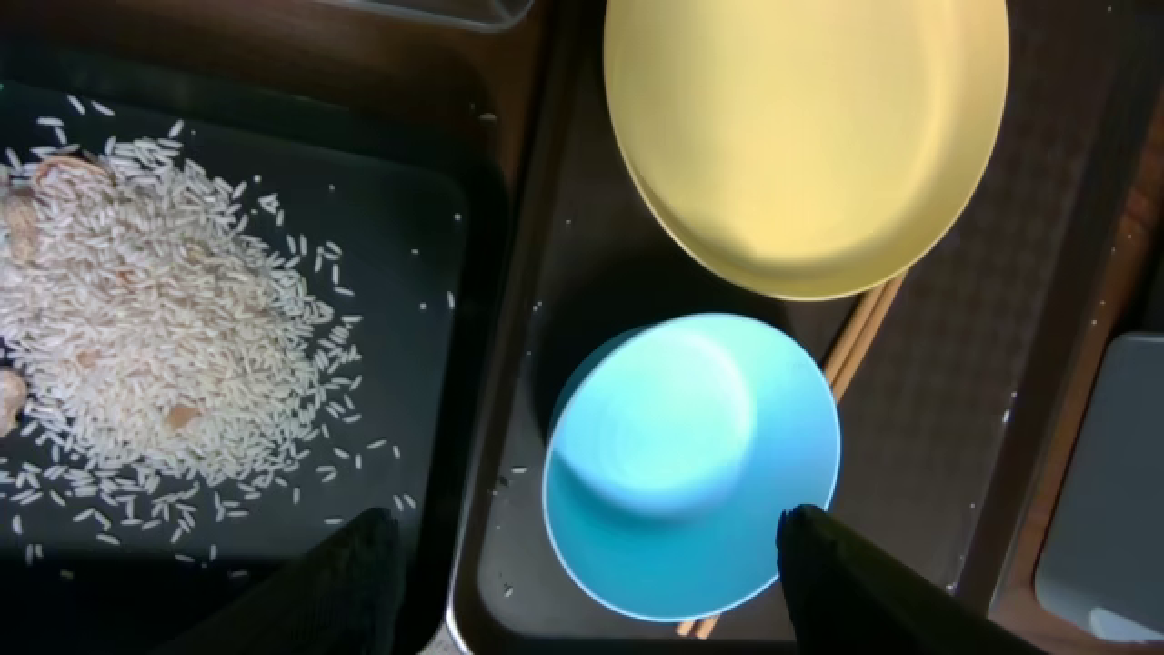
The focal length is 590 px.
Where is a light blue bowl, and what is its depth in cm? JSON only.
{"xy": [697, 443], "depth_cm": 26.3}
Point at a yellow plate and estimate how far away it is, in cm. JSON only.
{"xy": [806, 110], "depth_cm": 25.2}
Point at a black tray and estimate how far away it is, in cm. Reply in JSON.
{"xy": [419, 193], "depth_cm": 21.7}
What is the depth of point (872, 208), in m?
0.267
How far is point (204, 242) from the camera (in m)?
0.197
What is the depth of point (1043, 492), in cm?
33.8
